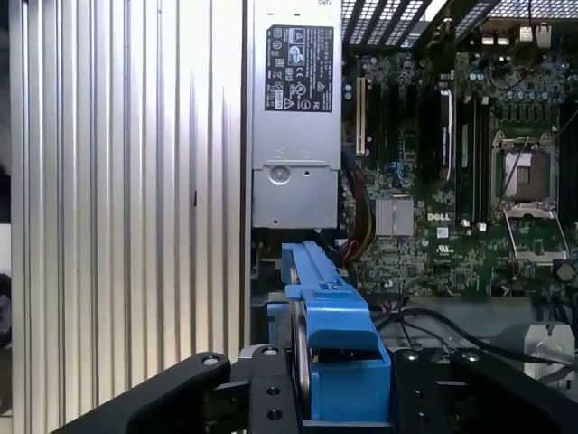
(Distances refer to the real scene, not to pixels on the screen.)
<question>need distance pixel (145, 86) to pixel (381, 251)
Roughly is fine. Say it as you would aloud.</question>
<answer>thirty-four centimetres</answer>
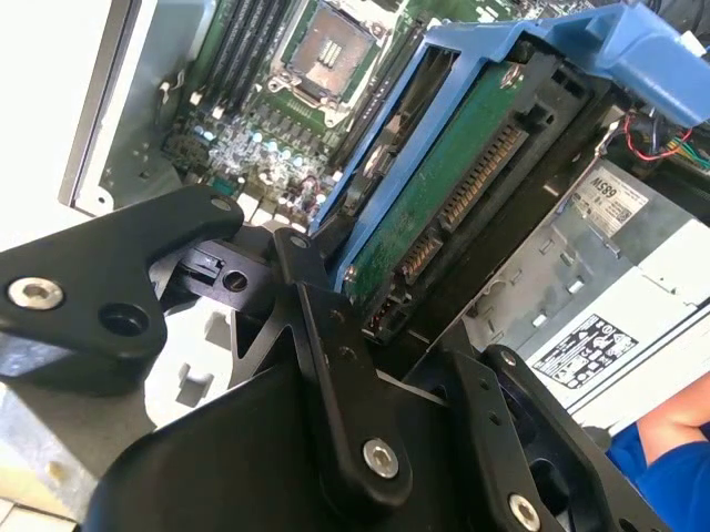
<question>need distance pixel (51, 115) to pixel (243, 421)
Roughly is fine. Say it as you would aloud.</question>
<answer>forty-seven centimetres</answer>
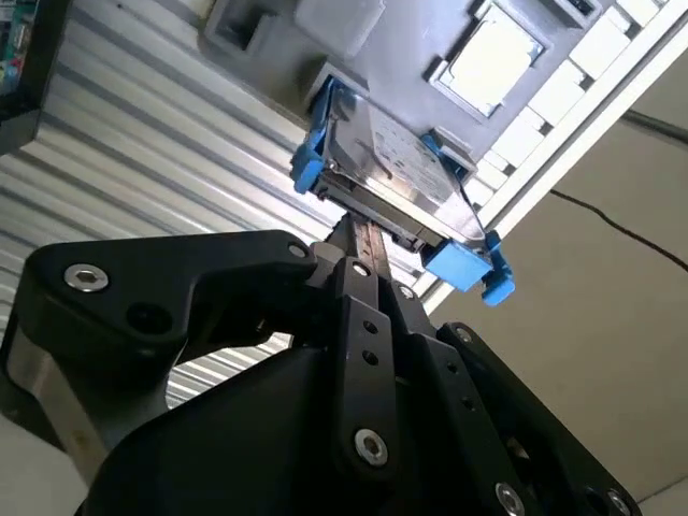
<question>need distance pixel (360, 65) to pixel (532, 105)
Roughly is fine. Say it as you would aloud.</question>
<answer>thirteen centimetres</answer>
